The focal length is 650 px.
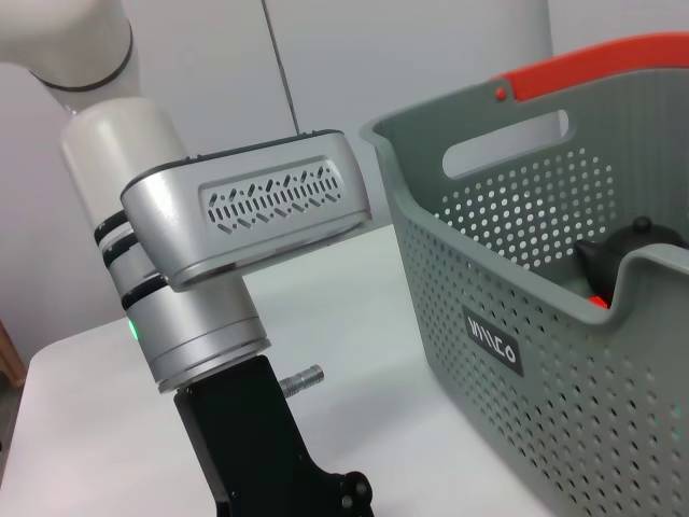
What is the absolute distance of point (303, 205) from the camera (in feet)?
0.909

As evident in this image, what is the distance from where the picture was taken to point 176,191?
258 millimetres

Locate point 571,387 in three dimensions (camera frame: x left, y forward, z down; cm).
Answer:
(-9.5, 28.3, 5.4)

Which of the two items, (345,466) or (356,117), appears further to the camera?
(356,117)

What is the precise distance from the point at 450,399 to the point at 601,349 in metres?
0.223

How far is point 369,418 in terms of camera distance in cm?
46.7

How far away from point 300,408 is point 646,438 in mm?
293

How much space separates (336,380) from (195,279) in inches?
10.96

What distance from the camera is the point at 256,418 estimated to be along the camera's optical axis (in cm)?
30.0

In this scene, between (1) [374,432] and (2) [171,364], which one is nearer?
(2) [171,364]

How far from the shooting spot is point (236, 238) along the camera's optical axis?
0.263m

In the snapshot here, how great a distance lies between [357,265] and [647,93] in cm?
32.8

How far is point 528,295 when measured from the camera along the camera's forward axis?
27.3 cm

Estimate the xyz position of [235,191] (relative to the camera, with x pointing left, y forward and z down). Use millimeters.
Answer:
(47, 267, -29)

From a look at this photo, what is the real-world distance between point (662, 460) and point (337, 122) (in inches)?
24.02

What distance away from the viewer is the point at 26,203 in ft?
2.350

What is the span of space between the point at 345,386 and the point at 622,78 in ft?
1.046

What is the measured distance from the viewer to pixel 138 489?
45.9cm

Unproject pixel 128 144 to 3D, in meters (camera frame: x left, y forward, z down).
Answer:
(0.109, 0.322, -0.058)

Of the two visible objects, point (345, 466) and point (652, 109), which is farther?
point (652, 109)

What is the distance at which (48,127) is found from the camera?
69.5 cm

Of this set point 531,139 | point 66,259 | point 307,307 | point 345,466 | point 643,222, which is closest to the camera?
point 345,466

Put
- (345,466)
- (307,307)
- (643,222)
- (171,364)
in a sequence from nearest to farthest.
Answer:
(171,364)
(345,466)
(643,222)
(307,307)
